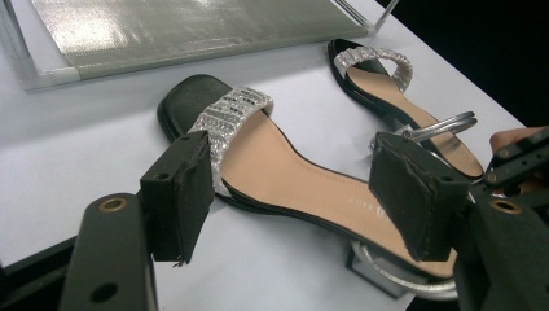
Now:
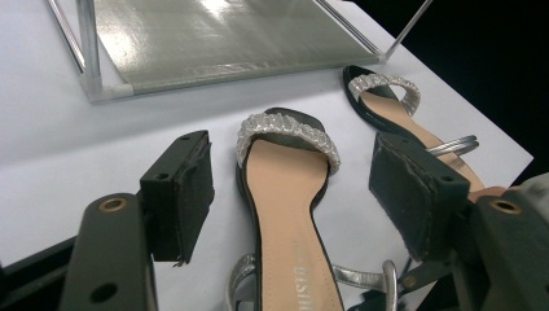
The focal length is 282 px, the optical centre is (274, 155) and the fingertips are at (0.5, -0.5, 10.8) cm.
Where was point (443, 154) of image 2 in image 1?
[438, 134]
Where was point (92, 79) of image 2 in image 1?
[19, 62]
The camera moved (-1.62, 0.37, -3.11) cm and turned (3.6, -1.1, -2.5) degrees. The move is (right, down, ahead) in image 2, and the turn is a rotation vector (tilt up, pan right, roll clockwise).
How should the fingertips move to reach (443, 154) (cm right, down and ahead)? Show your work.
In image 1: (438, 134)
Lens distortion: small
Without the rotation = (438, 134) rotated by (-3.6, 1.1, 2.5) degrees = (445, 159)
Parallax in y = 159 − 154 = 5 px, too small to triangulate
Estimated depth ≈ 29.5 cm
Right of the camera = (x − centre x) × depth ÷ focal length = (443 − 274) × 29.5 ÷ 282 = 17.7 cm
Down from the camera = (y − centre y) × depth ÷ focal length = (154 − 155) × 29.5 ÷ 282 = -0.1 cm
From the fingertips = (right, down, depth) − fingertips = (17.7, -0.1, 29.5) − (0.5, -0.5, 10.8) = (17.2, 0.4, 18.7) cm
Between the fingers? no
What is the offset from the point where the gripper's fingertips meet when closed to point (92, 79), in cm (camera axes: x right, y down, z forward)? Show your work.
In image 1: (19, 62)
Lens distortion: small
Without the rotation = (19, 62) rotated by (-3.6, 1.1, 2.5) degrees = (37, 72)
Parallax in x = 37 − 92 = -55 px
Pixels from centre = 37 − 274 = -237 px
Depth = (focal length × move right − pixels from centre × move ahead) ÷ parallax = (282 × (-1.62) − (-237) × (-3.11)) ÷ (-55) = (-456.84 − 737.07) ÷ (-55) = -1193.91 ÷ (-55) = 21.7 cm
Right of the camera ≈ -14.2 cm
Down from the camera ≈ -5.9 cm
From the fingertips = (right, down, depth) − fingertips = (-14.2, -5.9, 21.7) − (0.5, -0.5, 10.8) = (-14.7, -5.4, 10.9) cm
Between the fingers? no
